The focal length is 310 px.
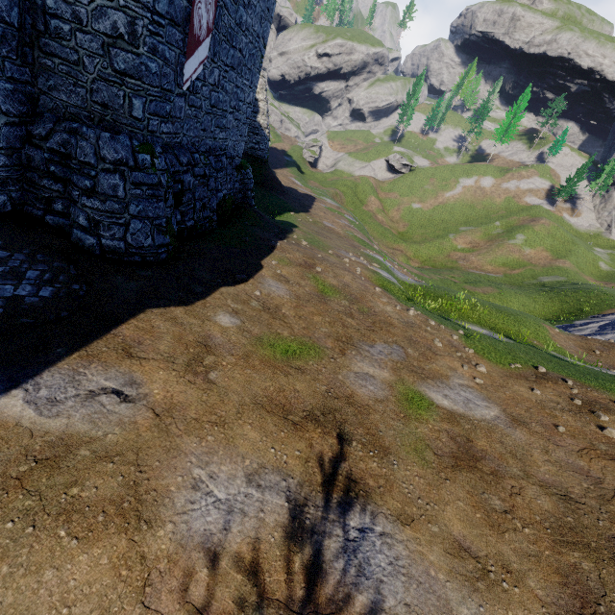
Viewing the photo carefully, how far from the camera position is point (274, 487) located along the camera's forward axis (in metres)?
4.47

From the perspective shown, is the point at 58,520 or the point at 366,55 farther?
the point at 366,55

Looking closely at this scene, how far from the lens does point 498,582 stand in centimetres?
433

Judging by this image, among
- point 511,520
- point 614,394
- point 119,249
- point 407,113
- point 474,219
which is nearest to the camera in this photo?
point 511,520

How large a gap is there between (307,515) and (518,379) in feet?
27.9

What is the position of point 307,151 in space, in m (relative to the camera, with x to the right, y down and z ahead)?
(0.11, -36.50, 71.88)

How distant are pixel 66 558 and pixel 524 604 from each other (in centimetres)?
566

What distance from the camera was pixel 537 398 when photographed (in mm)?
8773

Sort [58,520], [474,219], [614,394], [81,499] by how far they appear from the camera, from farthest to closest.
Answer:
[474,219], [614,394], [81,499], [58,520]

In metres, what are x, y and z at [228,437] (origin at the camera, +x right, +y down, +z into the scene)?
(-1.24, 2.04, 4.81)

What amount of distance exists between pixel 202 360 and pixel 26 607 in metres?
3.66

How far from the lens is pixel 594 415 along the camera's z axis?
827 centimetres

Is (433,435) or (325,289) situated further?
(325,289)

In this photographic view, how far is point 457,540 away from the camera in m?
4.70

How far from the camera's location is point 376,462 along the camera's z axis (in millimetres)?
5477

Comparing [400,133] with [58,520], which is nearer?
[58,520]

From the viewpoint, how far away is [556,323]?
3212 centimetres

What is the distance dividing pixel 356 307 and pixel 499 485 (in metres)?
6.15

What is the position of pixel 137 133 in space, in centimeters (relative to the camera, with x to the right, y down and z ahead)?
(-440, -452, 797)

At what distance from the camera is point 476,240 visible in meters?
56.8

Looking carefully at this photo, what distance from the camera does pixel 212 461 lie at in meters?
4.40

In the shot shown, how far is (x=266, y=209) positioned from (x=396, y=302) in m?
16.2

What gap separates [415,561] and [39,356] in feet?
20.9
